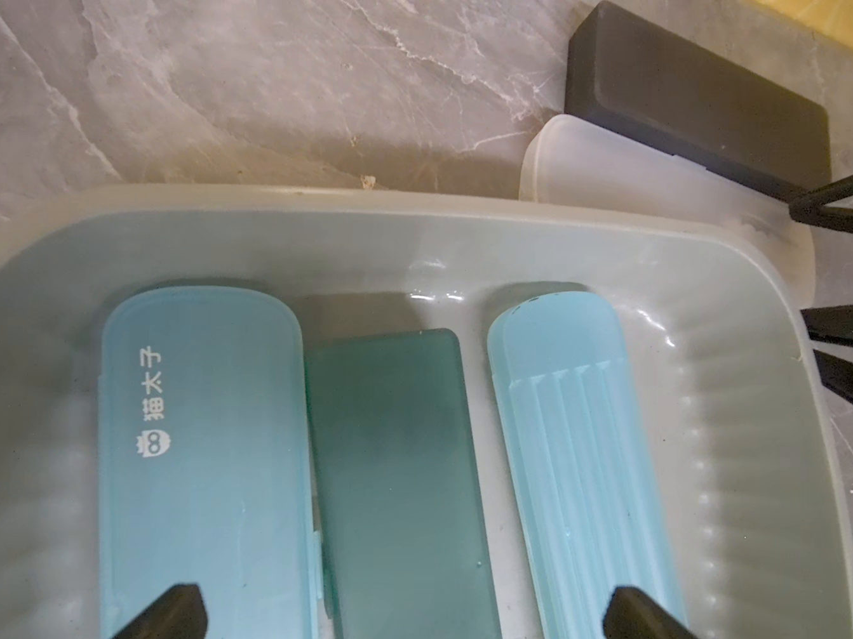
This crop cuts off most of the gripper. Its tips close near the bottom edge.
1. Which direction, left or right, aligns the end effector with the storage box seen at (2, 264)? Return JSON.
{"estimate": "left"}
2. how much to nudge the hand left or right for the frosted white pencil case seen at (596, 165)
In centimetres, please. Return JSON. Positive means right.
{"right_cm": 12.7}
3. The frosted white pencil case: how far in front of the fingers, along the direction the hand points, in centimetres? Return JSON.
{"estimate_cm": 23.5}
